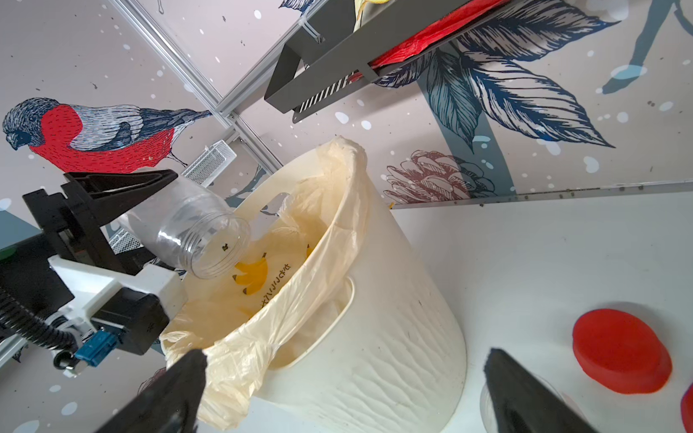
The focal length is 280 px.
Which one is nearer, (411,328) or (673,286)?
(411,328)

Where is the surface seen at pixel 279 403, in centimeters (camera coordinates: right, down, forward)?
(-6.0, 15.6, 26.2)

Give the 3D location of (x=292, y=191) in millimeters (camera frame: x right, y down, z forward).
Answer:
(-81, -37, 426)

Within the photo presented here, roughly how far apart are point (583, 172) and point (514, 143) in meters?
0.11

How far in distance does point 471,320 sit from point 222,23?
2.356ft

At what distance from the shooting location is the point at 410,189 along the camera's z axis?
0.69 meters

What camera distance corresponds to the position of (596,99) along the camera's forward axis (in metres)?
0.37

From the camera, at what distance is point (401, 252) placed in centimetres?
29.2

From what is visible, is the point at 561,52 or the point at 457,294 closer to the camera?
the point at 561,52

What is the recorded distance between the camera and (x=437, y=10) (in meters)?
0.24

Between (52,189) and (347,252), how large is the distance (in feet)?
2.41

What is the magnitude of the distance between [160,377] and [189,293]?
0.30 metres

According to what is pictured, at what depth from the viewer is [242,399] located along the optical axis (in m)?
0.22

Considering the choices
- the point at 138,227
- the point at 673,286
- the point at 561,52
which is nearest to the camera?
the point at 138,227

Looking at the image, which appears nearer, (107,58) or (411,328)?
(411,328)

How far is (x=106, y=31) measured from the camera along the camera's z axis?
64.2 cm

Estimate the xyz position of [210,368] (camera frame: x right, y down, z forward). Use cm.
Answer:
(-9.7, 10.0, 20.6)

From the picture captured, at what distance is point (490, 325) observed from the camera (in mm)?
400

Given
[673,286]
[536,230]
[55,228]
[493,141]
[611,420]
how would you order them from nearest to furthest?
[55,228]
[611,420]
[673,286]
[536,230]
[493,141]

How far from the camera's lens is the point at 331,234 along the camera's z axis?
0.689 feet

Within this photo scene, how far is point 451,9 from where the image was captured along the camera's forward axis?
0.762 ft

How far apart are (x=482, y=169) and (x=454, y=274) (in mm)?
201

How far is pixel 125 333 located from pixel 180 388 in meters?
0.13
